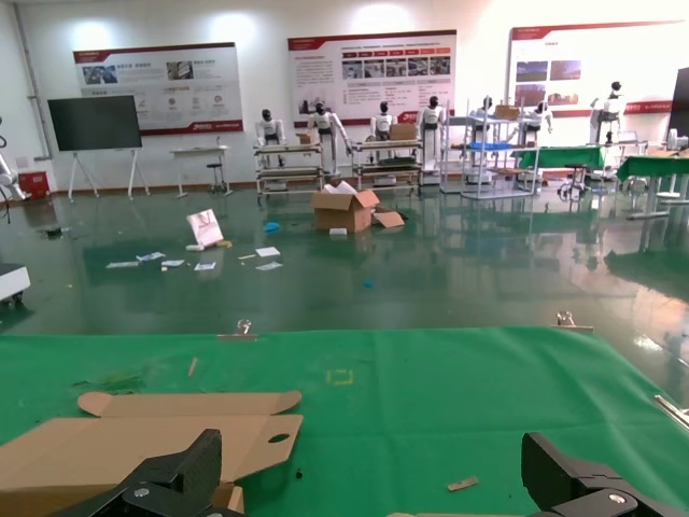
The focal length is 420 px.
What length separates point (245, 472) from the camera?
39.6 centimetres

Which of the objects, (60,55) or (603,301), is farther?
(60,55)

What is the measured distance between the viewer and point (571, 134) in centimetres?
664.8

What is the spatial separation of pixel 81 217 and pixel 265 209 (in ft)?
8.096

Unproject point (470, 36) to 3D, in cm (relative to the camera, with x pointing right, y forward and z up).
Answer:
(191.8, 646.5, 347.8)

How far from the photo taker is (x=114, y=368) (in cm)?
67.8

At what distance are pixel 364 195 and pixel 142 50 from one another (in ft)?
14.946

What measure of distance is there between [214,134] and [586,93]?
588.6cm

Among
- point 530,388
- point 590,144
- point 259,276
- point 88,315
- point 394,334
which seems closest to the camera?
point 530,388

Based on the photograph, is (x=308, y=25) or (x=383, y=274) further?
(x=308, y=25)

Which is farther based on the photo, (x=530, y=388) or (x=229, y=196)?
(x=229, y=196)

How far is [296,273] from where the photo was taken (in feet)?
11.878

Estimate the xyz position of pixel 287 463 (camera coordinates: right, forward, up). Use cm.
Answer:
(-6.6, 46.9, -22.6)

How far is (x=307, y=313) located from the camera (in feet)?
9.345

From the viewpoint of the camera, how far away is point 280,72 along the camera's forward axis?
6.625m

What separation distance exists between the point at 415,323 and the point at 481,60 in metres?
5.487

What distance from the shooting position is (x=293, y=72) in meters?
6.644

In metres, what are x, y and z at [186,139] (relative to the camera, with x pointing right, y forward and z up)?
(-2.618, 6.871, 1.990)

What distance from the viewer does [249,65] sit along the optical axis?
656.6cm

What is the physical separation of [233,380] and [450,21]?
716.8cm

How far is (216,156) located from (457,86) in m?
4.109

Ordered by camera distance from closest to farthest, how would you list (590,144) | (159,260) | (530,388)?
1. (530,388)
2. (159,260)
3. (590,144)

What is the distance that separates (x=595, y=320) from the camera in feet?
9.065
